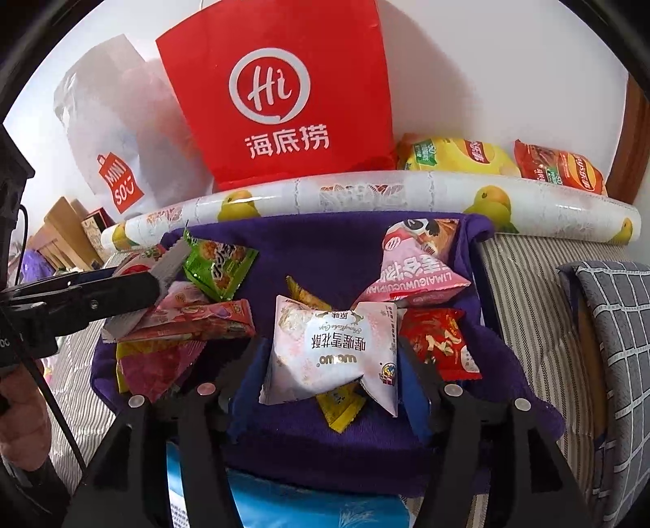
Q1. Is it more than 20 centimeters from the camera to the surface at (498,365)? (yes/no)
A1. no

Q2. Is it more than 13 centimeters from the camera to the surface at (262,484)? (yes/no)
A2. no

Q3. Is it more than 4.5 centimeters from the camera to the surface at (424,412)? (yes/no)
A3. yes

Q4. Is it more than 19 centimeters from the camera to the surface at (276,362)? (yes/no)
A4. no

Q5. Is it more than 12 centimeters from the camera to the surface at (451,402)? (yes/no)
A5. no

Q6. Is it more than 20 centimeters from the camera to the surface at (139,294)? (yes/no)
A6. no

